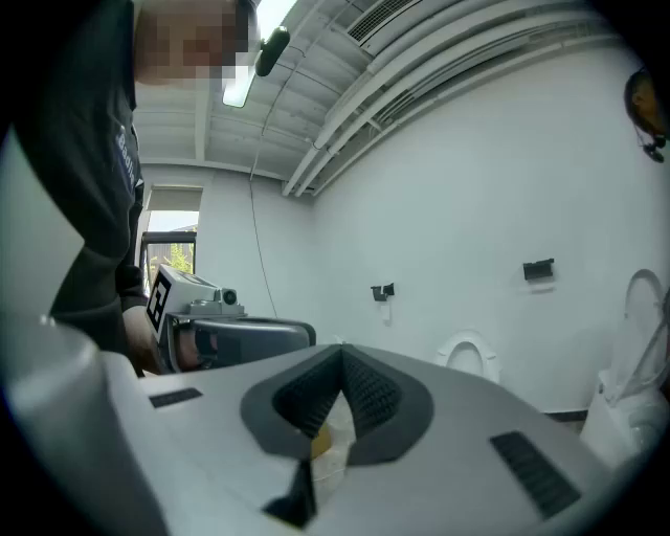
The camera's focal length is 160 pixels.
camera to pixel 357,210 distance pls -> 169 cm
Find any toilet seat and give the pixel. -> 469,355
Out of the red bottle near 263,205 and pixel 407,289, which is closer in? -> Not visible
